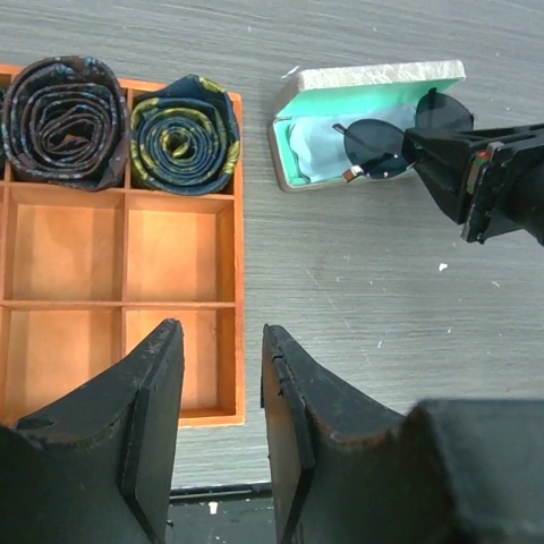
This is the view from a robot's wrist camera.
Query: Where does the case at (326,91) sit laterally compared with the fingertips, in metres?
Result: right by 0.080
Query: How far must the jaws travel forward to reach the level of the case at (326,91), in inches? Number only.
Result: 10.9
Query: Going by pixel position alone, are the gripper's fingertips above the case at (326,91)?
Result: no
